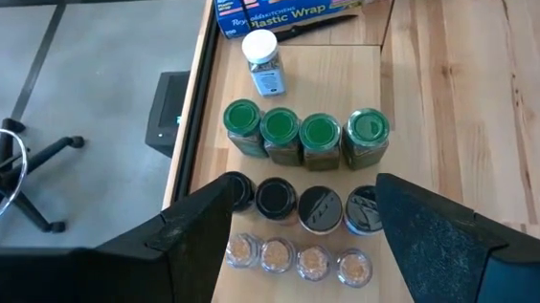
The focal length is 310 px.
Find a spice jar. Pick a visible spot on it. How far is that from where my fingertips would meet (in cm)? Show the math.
Where the fingertips would meet: at (302, 187), depth ≈ 11.0 cm
Spice jar: at (320, 130), depth ≈ 33.8 cm
Forward = object depth − fingertip depth = 33.8 − 11.0 = 22.8 cm
Right of the fingertips ≈ 4.0 cm
Down from the fingertips ≈ -2.2 cm
Distance = √(forward² + right² + down²) = √(22.8² + 4.0² + (-2.2)²) = 23.3 cm
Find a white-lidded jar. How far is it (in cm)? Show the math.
Location: (259, 44)
Edge pixels: (249, 66), (279, 59)
Size in pixels = √((279 − 249)² + (66 − 59)²) = 31 px
Real size ≈ 4.0 cm
Distance from the camera = focal length × real size / size in pixels = 310 × 4.0 / 31 = 40.0 cm
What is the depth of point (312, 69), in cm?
49.1
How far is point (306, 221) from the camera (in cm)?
30.3
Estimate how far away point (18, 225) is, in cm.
141.1
